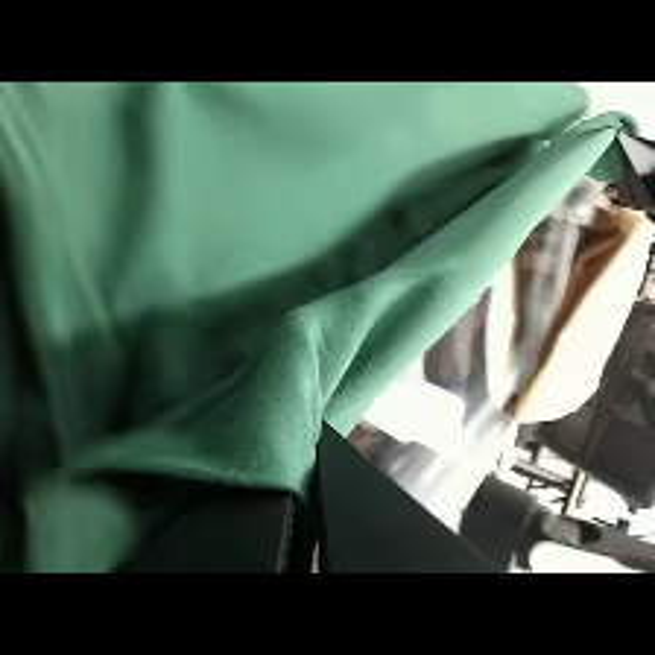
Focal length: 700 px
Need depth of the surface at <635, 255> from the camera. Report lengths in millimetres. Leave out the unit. 912
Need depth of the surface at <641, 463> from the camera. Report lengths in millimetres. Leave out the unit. 1626
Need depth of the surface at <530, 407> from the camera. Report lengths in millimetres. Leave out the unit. 1001
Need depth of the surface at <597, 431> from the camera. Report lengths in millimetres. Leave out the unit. 1699
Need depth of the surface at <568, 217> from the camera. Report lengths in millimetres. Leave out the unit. 879
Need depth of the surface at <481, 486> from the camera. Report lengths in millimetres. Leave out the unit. 853
